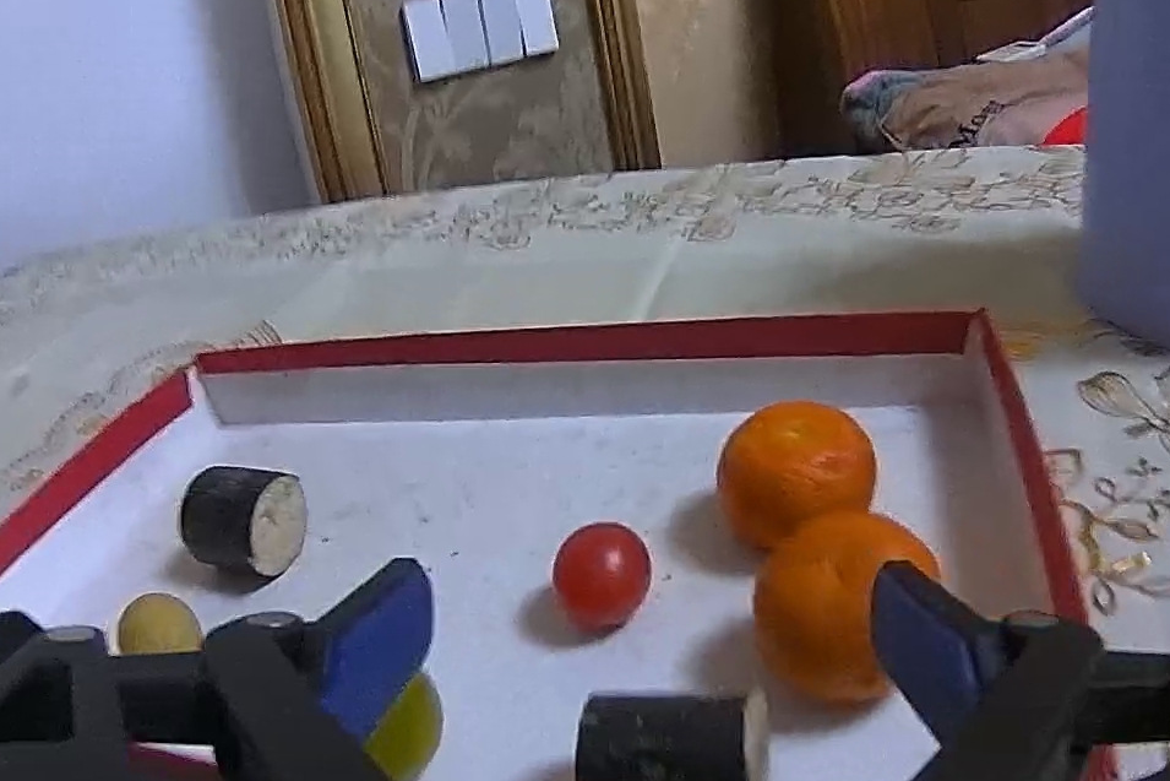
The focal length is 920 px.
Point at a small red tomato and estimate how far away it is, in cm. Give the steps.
Position in the image: (604, 562)
Edge pixels: (579, 528), (625, 620)
Span in the image = √((625 - 579)² + (620 - 528)²) = 103 px
Actual span ≈ 2.6 cm
Distance = focal length × actual span / span in the image = 920 × 2.6 / 103 = 23.2 cm
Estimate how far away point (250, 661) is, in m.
0.081
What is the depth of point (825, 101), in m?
1.158
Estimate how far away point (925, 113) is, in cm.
101.9
